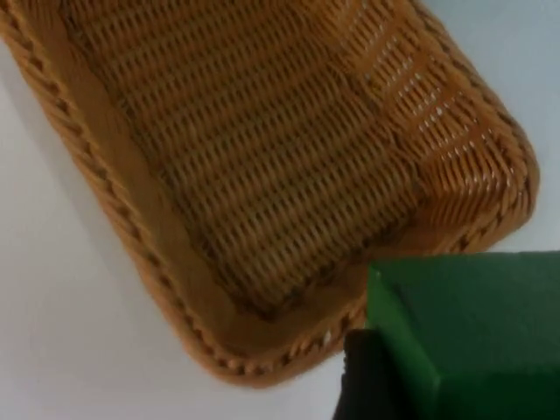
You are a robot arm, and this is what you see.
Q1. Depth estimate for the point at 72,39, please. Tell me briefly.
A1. Somewhere near 0.321 m.

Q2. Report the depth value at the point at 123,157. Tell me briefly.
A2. Close to 0.275 m.

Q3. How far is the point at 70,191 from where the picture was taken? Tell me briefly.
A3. 0.307 m.

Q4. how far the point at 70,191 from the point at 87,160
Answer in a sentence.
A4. It's about 0.067 m.

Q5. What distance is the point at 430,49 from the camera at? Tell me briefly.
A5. Estimated at 0.284 m.

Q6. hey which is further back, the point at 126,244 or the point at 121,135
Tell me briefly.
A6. The point at 121,135.

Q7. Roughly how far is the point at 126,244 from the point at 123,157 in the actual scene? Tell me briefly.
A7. Estimated: 0.058 m.

